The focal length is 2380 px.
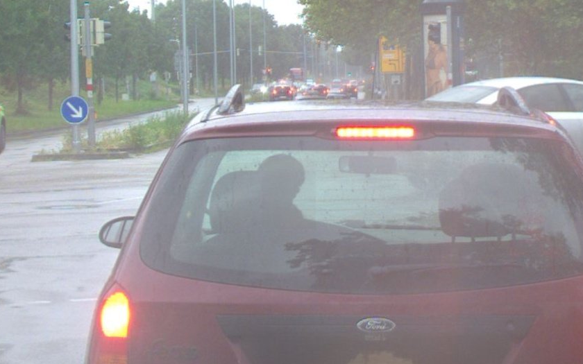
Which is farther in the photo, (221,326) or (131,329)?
(131,329)

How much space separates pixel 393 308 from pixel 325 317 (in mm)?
175

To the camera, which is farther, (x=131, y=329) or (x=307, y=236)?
(x=131, y=329)

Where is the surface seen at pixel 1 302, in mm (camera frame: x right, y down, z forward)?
(-753, 311, 6207)

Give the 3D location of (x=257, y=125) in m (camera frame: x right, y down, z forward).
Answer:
(-0.09, -0.15, 6.19)

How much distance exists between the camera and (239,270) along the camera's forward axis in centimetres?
618

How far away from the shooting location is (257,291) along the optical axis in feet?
20.0

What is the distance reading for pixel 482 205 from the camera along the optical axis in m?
6.19

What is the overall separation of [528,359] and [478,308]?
0.60ft

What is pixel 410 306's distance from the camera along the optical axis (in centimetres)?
611

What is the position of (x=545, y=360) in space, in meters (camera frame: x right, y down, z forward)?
(0.65, 0.45, 6.09)

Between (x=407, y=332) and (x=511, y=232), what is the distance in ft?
1.35

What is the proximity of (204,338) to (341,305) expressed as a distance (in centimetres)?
37

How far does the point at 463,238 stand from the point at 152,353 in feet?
2.80

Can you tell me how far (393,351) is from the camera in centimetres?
610

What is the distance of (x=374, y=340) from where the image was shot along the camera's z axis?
19.9 ft

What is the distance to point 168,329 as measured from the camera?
615cm

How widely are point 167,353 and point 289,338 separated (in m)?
0.32

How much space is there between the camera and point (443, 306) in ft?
19.9

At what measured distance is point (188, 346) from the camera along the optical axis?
20.1 ft

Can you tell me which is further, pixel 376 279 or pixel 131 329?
pixel 131 329
